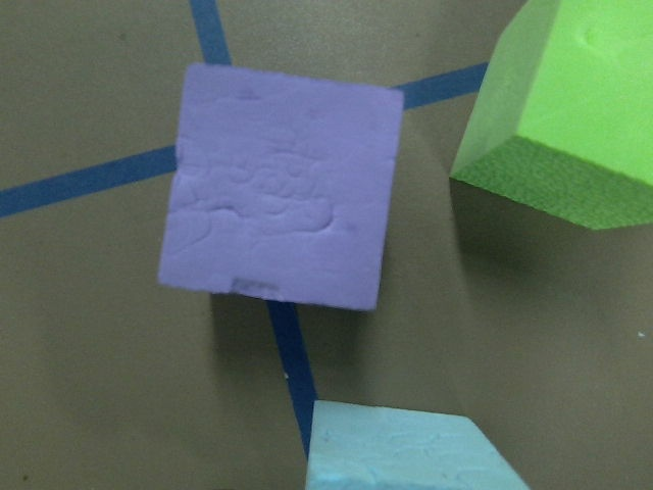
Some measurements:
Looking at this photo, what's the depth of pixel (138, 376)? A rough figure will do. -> It's roughly 179 mm from the lens.
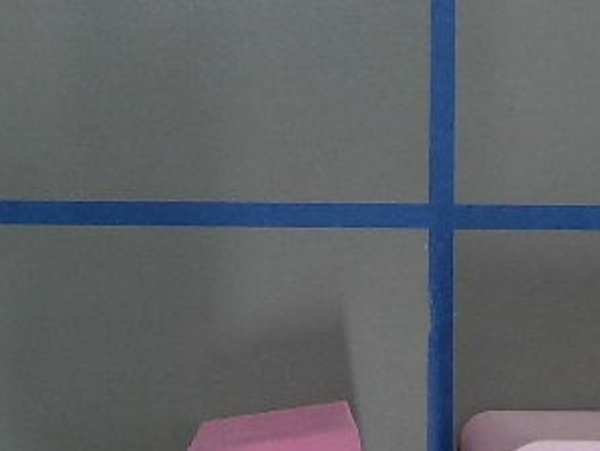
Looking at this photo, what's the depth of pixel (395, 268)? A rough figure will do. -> It's roughly 376 mm from the lens.
